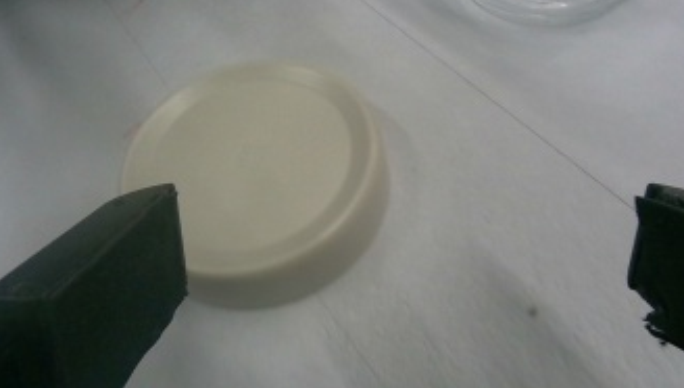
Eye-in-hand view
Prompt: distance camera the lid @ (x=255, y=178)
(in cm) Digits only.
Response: 13.5

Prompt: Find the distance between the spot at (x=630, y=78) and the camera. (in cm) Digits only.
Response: 16.1

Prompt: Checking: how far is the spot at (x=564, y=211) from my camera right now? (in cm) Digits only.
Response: 13.9

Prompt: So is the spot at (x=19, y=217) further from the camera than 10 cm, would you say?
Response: yes

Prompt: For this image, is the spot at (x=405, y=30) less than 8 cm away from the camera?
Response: no

